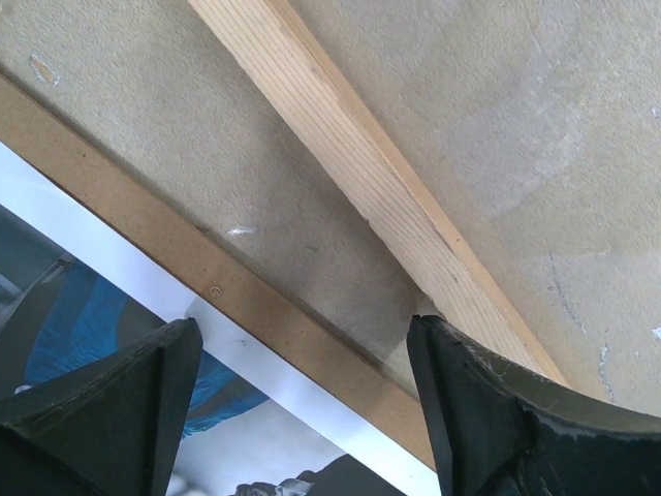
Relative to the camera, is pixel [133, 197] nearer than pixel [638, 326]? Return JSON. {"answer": true}
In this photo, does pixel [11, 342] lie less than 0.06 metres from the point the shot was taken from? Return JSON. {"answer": false}
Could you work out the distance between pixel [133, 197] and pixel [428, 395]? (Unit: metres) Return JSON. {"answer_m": 0.111}
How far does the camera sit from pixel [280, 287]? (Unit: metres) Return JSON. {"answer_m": 0.151}
